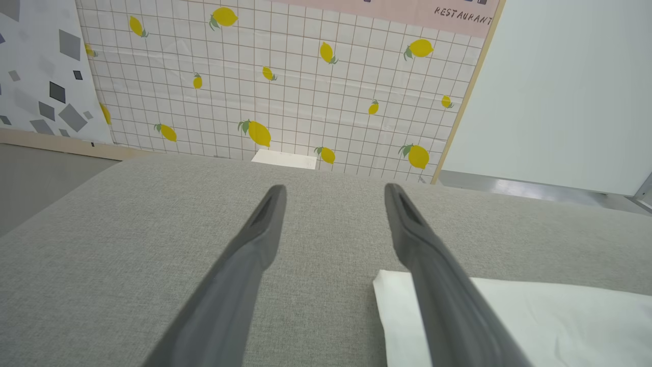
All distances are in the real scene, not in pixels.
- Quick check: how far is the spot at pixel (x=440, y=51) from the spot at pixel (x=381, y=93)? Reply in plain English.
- I get 19.8 centimetres.
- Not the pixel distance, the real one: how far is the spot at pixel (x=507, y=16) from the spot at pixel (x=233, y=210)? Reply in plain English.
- approx 102.5 centimetres
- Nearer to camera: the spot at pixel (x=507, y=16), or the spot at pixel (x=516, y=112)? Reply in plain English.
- The spot at pixel (x=507, y=16) sits closer.
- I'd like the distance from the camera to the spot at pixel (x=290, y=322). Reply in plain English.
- 19.3 centimetres from the camera.
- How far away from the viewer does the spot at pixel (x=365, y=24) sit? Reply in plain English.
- The camera is 69.0 centimetres from the spot at pixel (x=365, y=24).
